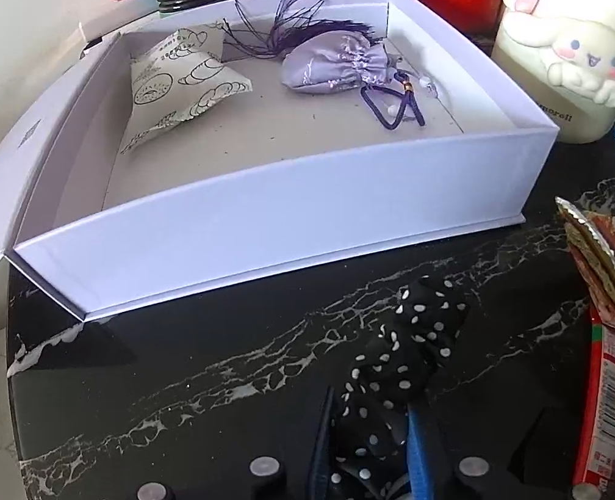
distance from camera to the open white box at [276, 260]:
15.9 cm
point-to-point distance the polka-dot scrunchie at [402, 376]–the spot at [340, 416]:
2.2 cm
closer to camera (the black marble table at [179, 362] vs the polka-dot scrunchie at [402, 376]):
the polka-dot scrunchie
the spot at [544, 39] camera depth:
14.1 cm
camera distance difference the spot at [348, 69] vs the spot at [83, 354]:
6.2 cm
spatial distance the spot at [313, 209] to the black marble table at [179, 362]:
8.4 cm
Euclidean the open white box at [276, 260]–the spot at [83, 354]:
10.6 cm
